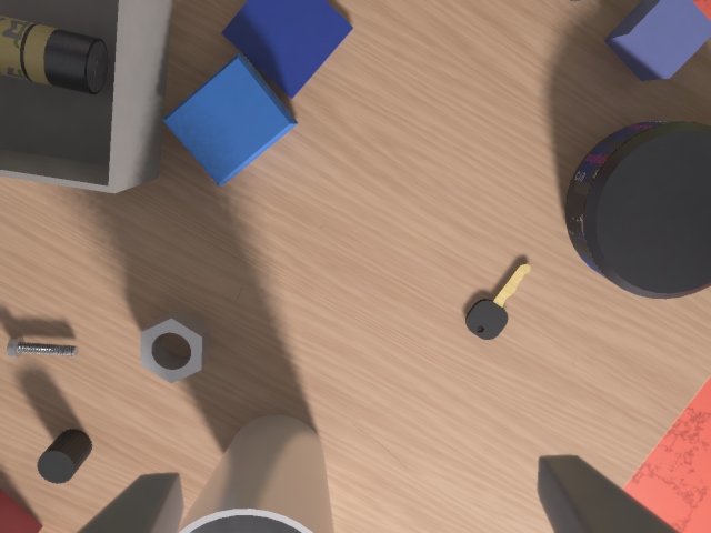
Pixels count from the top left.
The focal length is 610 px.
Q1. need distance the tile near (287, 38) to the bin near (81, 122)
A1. Roughly 11.1 cm

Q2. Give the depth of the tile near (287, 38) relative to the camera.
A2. Roughly 29.6 cm

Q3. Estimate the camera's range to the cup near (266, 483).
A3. Roughly 27.0 cm

